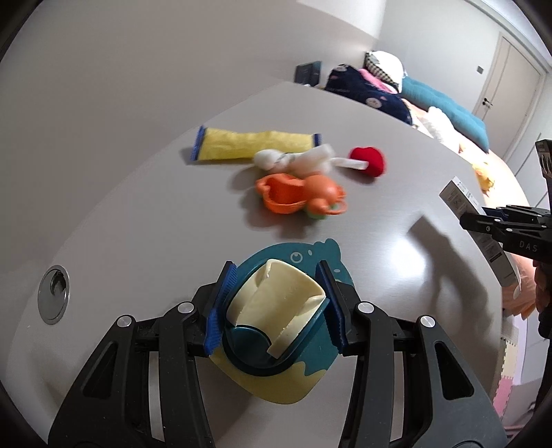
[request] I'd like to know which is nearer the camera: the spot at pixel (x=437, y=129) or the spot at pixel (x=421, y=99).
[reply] the spot at pixel (x=437, y=129)
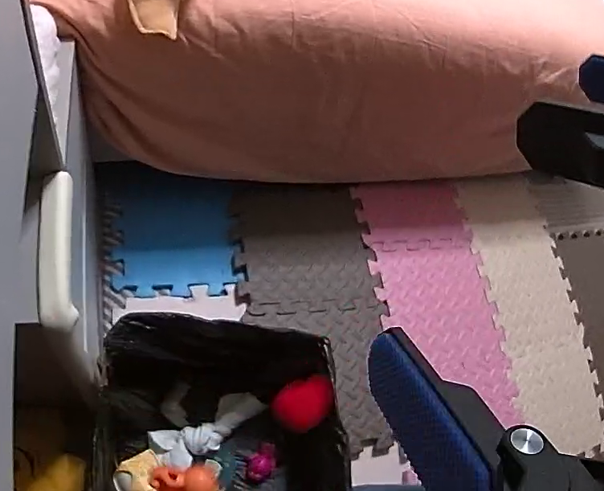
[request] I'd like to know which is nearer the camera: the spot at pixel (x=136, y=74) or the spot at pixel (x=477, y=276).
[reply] the spot at pixel (x=136, y=74)
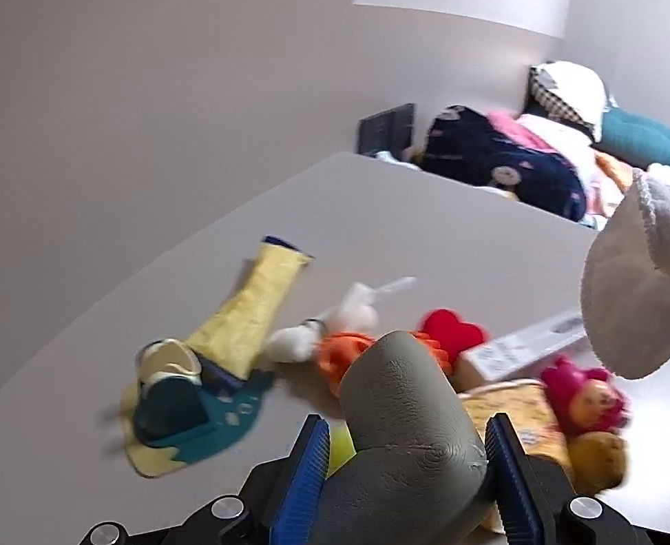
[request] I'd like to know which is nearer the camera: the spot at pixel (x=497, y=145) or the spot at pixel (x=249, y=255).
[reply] the spot at pixel (x=249, y=255)
